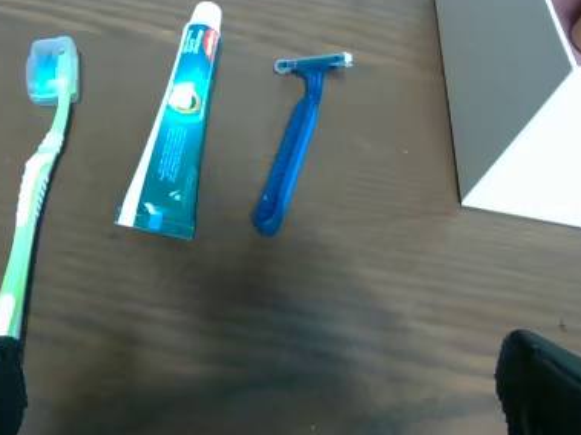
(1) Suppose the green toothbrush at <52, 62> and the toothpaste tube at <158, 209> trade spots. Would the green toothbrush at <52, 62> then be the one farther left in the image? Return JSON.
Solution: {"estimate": "no"}
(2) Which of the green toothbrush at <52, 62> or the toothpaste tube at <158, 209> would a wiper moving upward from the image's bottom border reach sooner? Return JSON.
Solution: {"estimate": "the toothpaste tube"}
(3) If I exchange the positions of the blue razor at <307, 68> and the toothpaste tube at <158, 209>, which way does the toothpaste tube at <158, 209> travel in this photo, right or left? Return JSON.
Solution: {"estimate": "right"}
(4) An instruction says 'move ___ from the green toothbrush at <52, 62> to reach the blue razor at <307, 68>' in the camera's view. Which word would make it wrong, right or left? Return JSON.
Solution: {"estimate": "left"}
